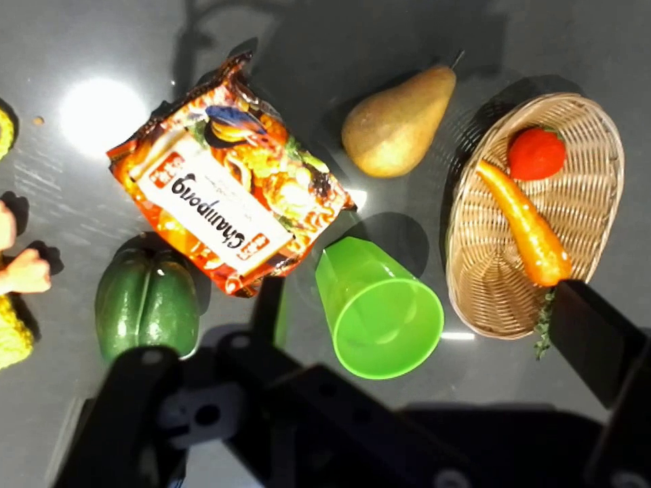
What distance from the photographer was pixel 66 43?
0.35 metres

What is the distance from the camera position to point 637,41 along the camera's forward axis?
449 millimetres

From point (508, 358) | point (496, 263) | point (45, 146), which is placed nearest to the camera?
point (45, 146)

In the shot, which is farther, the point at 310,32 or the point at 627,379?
the point at 310,32

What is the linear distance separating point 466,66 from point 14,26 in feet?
1.11

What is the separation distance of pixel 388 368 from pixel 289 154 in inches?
7.26

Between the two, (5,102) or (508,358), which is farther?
(508,358)

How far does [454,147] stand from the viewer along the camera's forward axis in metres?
0.45

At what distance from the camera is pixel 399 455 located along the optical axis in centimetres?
7.3

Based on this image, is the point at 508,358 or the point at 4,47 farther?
the point at 508,358

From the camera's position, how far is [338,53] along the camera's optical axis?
39.2 cm

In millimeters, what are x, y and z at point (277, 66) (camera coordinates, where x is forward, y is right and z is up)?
(385, -37, 137)

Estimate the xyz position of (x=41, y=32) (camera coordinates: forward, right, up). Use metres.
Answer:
(0.341, -0.194, 0.145)

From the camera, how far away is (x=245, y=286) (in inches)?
16.46

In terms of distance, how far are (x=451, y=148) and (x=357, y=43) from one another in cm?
12.6

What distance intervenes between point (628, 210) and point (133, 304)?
0.49 m

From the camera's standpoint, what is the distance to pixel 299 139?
1.345 feet

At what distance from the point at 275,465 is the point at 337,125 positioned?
345 millimetres

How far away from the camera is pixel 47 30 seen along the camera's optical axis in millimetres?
342

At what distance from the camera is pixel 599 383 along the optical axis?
13.3 centimetres

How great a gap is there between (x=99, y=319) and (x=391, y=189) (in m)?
0.26

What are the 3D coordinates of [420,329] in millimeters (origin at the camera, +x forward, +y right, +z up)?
(397, 76, -69)

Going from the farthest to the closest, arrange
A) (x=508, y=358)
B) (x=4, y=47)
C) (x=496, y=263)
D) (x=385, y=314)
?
1. (x=508, y=358)
2. (x=496, y=263)
3. (x=385, y=314)
4. (x=4, y=47)
